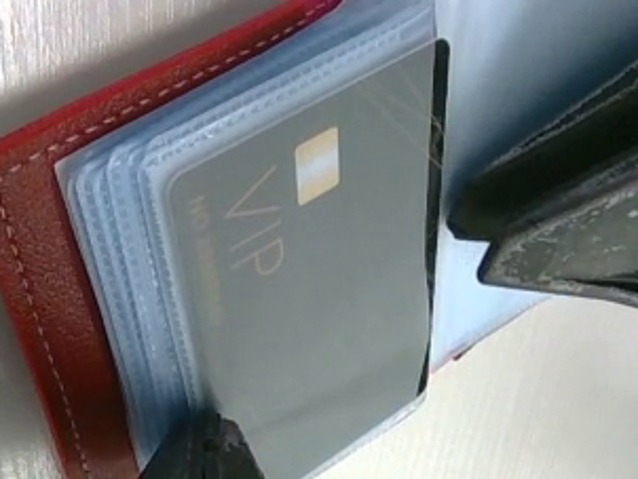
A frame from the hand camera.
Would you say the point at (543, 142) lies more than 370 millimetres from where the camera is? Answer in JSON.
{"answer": false}
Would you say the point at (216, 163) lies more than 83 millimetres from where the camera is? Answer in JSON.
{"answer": true}
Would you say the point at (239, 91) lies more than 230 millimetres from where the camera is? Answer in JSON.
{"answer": false}
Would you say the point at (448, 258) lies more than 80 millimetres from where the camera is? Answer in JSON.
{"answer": true}
